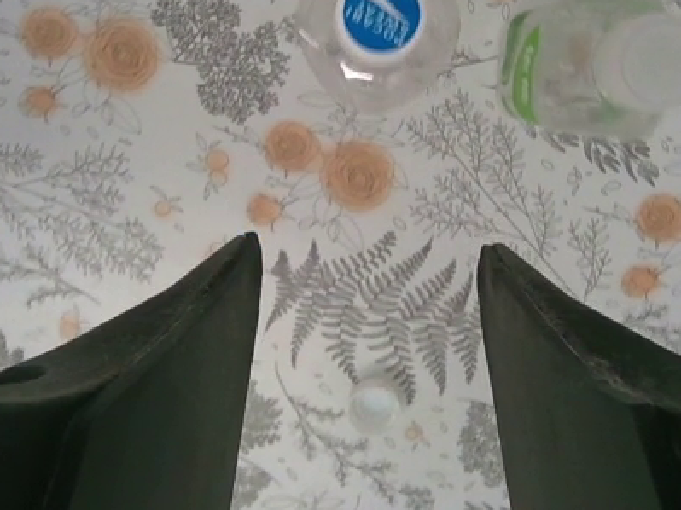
1. With the loose cap at (374, 403) as the destination, does the green bottle at (605, 67) travel closer to the camera or farther from the camera?
farther
2. Relative position in the image: is the green bottle at (605, 67) right or left of the loose cap at (374, 403)?
right
3. The direction from the loose cap at (374, 403) to the green bottle at (605, 67) in the image: down or up?
up
